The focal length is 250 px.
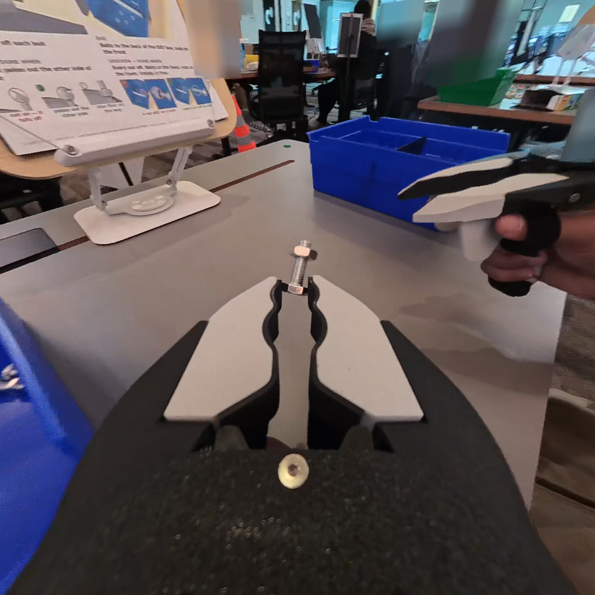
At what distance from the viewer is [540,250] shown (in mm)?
193

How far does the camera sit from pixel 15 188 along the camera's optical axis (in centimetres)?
129.4

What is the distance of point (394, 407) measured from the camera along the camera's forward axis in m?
0.07

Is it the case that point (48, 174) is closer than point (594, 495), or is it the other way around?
point (594, 495)

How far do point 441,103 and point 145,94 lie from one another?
1.59 m

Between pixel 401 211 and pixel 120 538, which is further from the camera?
pixel 401 211

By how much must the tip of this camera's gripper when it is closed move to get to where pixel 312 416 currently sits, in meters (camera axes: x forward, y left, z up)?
(0.058, -0.013, -0.105)

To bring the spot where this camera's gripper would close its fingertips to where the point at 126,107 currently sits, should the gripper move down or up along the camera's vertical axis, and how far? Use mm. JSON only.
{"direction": "up", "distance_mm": 238}

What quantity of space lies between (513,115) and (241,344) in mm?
1742

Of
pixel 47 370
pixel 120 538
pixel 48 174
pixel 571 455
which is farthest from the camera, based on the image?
pixel 48 174

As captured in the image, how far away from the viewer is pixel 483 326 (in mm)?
266

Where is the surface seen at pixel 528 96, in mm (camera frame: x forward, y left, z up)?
(1208, -1118, 973)

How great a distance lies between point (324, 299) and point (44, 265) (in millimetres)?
445

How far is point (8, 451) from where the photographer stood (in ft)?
0.61

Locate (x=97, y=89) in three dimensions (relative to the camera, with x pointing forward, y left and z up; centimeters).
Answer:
(30.5, 24.5, 25.4)

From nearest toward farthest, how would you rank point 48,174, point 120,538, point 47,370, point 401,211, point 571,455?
1. point 120,538
2. point 47,370
3. point 571,455
4. point 48,174
5. point 401,211

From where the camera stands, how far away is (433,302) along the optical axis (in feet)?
0.95

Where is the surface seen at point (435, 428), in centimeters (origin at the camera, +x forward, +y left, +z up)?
(6.0, -3.3, -3.2)

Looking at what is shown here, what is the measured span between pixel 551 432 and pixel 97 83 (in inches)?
25.49

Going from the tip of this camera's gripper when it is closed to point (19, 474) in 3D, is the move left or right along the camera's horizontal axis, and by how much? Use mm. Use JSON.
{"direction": "left", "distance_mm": 195}

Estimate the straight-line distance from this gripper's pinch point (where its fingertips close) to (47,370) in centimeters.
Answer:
21.1

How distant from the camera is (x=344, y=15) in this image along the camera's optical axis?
94.11 inches

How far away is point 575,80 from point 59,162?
2927mm

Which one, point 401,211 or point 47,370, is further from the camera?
point 401,211

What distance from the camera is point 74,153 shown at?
0.932 ft

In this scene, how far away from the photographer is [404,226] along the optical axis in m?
0.41

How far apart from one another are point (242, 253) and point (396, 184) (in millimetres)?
266
